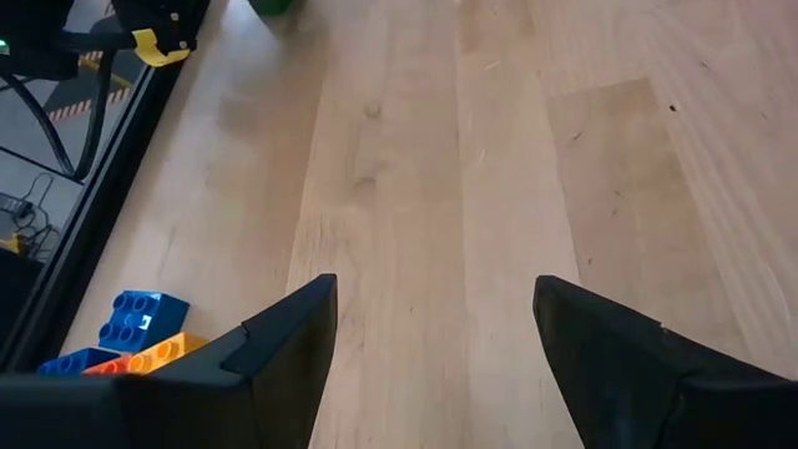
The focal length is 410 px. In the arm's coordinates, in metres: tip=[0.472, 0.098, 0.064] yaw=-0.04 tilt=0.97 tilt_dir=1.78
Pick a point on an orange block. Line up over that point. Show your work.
Orange block: pixel (178, 344)
Spot straight below the gripper: (483, 360)
Offset right in the picture ≈ -0.140 m
Offset up in the picture ≈ 0.014 m
Picture right, in the arm's axes = (cos(yaw), sin(yaw)) = (cos(-0.04), sin(-0.04)) = (0.999, -0.040)
Picture up, in the arm's axes = (-sin(yaw), cos(yaw)) = (0.040, 0.999)
Move = offset right * picture right + offset up * picture up = -0.140 * (0.999, -0.040) + 0.014 * (0.040, 0.999) = (-0.139, 0.020) m
Goal = tip + move = (0.472, 0.098) + (-0.139, 0.020) = (0.333, 0.118) m
Distance to move = sqrt((-0.139)^2 + 0.020^2) = 0.140 m
Already lined up (within 0.02 m)? 0.140 >= 0.02, so no
